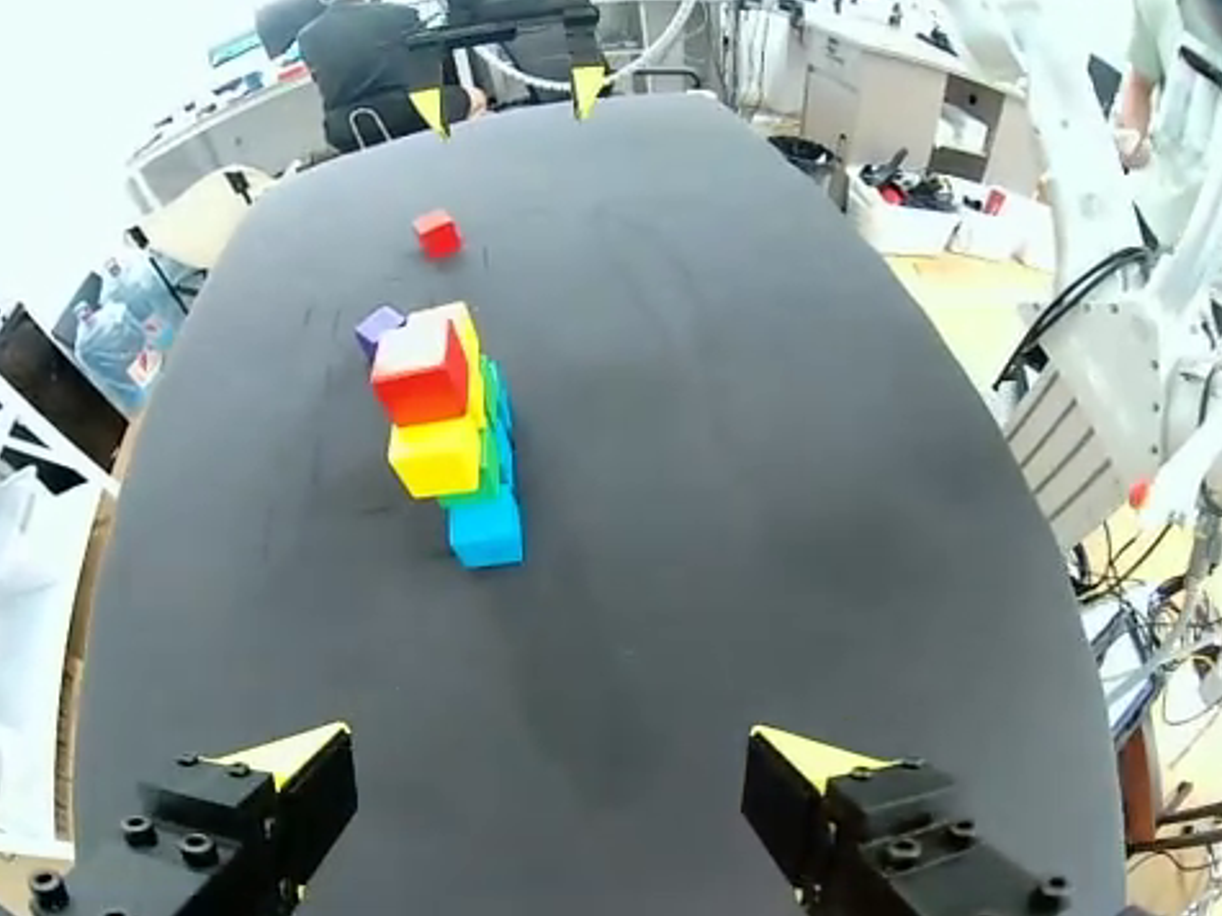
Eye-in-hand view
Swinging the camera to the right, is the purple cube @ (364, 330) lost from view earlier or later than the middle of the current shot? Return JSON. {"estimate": "earlier"}
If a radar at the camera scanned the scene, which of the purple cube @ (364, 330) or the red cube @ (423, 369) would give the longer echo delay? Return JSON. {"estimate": "the purple cube"}
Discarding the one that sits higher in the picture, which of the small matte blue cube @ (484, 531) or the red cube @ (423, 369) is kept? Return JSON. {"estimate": "the small matte blue cube"}
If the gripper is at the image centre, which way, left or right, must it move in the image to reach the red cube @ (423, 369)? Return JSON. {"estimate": "left"}
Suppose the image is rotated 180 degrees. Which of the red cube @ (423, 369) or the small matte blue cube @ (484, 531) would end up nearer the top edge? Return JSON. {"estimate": "the small matte blue cube"}
